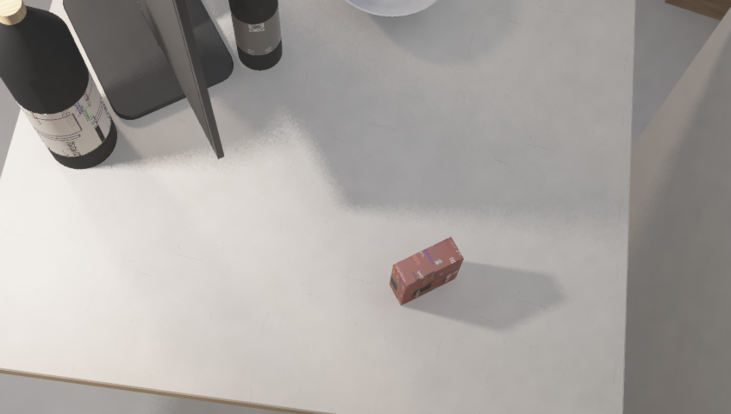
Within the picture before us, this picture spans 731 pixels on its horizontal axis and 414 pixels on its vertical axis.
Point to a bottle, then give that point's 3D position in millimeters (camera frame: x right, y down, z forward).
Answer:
[53,85], at (-333, -130, 1020)

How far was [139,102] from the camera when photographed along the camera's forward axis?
1238mm

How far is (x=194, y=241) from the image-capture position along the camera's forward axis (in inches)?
46.56

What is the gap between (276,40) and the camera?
1.23 m

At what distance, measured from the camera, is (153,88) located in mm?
1246

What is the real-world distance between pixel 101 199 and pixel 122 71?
17.9 cm

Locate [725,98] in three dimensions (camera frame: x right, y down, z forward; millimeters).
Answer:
(543, -163, 1439)

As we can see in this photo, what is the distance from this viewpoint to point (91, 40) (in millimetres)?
1269

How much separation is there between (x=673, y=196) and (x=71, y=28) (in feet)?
3.31

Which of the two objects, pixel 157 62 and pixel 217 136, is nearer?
pixel 217 136

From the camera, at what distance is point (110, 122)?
1.19 m

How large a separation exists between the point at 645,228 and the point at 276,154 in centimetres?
84.6

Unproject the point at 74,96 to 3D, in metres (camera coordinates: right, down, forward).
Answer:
(-0.324, -0.123, 1.062)

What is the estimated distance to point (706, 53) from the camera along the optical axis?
1.56m

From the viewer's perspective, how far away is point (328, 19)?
1304mm

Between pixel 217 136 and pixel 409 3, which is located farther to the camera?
pixel 409 3

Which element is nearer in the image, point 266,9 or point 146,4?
point 146,4

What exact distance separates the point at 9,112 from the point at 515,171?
125.4cm
